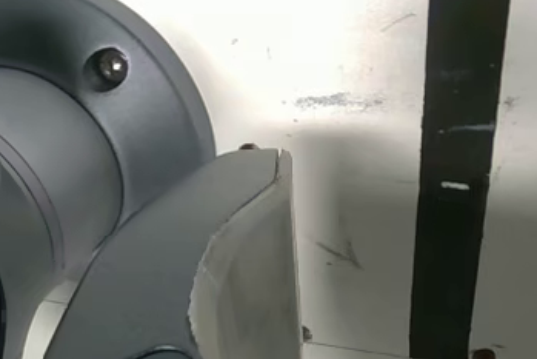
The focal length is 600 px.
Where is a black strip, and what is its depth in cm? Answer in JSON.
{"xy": [468, 105], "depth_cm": 16.5}
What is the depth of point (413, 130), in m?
0.173
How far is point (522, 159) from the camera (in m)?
0.168
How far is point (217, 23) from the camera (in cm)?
17.3
